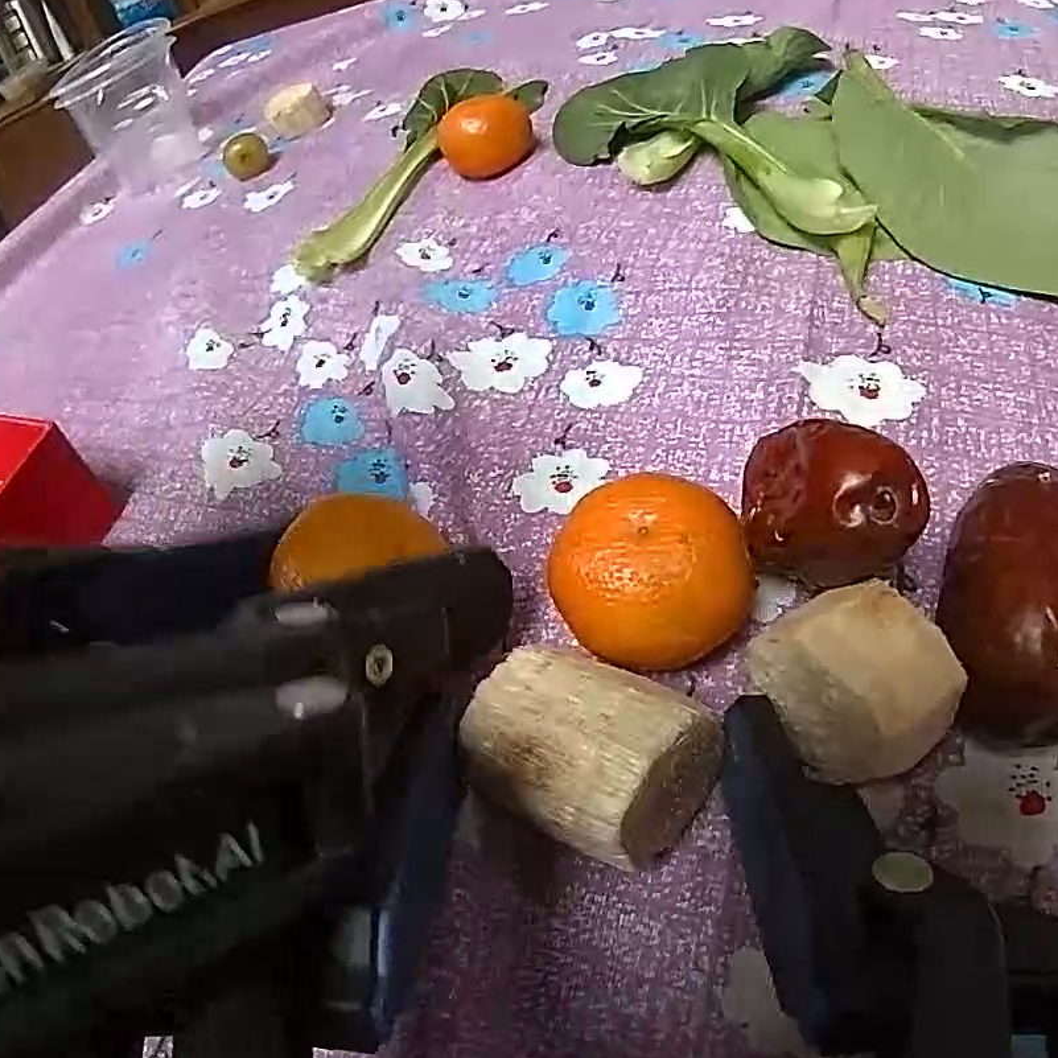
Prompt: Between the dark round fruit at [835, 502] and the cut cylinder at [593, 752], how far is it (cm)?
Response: Looks like 5.1 cm.

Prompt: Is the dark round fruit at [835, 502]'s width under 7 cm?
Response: yes

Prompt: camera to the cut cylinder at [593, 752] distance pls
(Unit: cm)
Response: I'd say 10.4 cm.

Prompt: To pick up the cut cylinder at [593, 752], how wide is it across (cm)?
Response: roughly 2.5 cm

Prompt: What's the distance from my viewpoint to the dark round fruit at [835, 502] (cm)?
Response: It's about 11.8 cm away.

